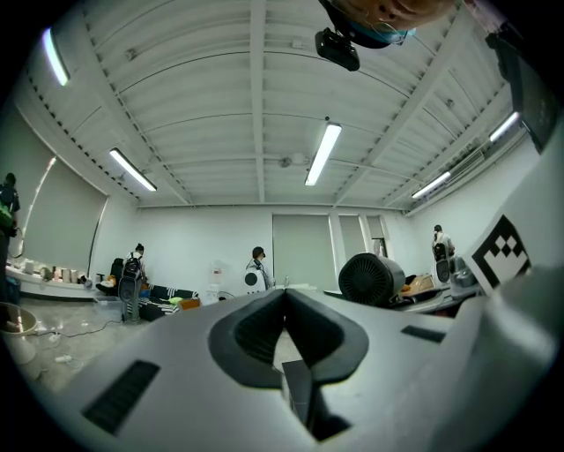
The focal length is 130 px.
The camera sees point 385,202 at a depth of 11 feet.
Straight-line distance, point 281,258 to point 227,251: 4 feet.
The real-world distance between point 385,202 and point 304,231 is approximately 9 feet.
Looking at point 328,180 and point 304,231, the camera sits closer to point 328,180.
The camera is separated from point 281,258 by 9 feet.
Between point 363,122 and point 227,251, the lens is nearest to point 363,122.
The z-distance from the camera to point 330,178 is 8 feet.
